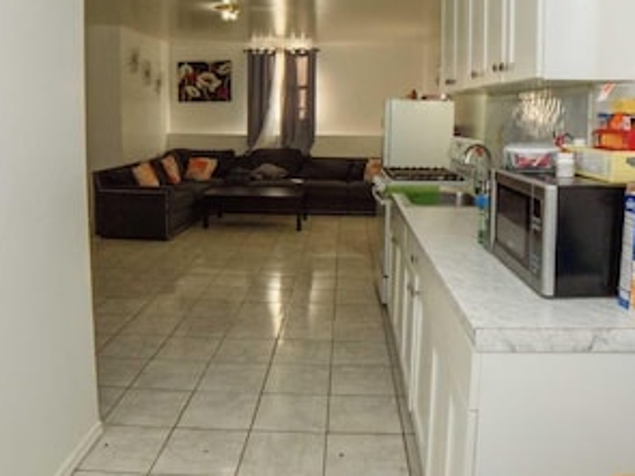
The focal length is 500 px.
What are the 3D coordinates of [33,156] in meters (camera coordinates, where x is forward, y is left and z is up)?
(1.71, 0.95, 0.29)

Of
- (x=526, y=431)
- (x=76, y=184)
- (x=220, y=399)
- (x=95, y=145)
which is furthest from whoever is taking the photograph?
(x=95, y=145)

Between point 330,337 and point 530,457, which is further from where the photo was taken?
point 330,337

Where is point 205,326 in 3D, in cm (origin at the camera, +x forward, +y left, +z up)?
(344, 71, -53)

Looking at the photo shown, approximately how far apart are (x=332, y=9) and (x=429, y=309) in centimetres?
382

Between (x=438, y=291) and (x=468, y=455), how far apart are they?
0.51 metres

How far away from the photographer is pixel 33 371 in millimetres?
1837

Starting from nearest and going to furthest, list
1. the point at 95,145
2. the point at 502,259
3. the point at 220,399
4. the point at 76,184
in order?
the point at 502,259
the point at 76,184
the point at 220,399
the point at 95,145

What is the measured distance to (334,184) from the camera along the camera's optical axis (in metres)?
6.60

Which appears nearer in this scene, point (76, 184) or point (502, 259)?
point (502, 259)

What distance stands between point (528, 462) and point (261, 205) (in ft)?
17.2

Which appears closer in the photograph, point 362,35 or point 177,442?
point 177,442

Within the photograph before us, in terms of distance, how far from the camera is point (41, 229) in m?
1.81

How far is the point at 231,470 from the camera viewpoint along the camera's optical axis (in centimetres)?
211

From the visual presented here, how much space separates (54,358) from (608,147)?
1968mm

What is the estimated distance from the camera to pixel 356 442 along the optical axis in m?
2.25

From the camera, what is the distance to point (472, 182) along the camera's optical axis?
2.84 metres

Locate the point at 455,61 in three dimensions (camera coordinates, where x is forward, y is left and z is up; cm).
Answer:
(271, -81, 104)

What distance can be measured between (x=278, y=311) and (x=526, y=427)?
8.52 ft

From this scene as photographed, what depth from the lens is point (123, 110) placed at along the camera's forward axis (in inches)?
247

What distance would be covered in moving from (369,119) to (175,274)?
428 cm

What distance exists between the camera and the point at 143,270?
4.55 metres

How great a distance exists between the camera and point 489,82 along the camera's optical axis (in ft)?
6.72
